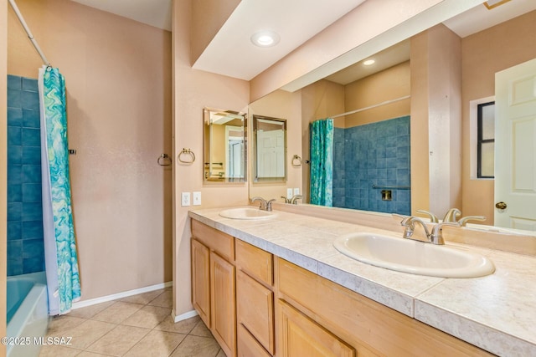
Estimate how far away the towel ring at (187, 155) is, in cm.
204.7
